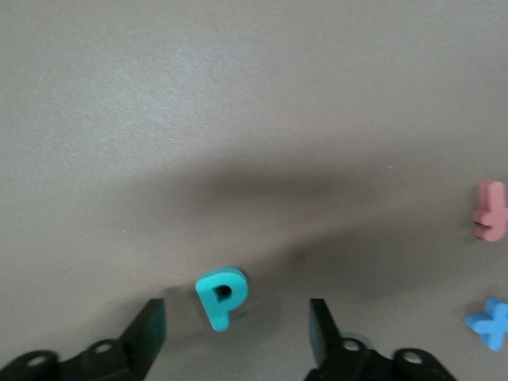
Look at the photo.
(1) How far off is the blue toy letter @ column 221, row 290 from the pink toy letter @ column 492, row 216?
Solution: Best guess: 15.3 centimeters.
